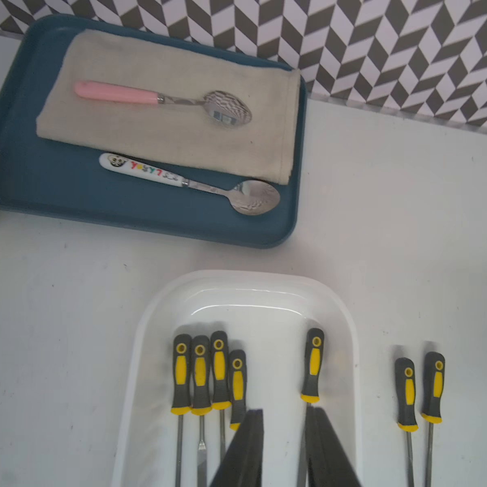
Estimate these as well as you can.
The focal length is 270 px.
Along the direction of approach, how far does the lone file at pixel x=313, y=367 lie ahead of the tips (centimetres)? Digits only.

12.3

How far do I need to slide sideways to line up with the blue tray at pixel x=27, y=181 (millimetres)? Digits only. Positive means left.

+246

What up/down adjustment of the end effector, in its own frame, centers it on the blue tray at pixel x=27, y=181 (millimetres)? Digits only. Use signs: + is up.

+26

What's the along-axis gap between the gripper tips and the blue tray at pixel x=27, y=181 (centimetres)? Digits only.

22.2

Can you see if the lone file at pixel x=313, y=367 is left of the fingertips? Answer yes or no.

no

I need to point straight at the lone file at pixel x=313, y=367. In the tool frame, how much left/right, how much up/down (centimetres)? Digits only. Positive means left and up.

-4.6, -11.4

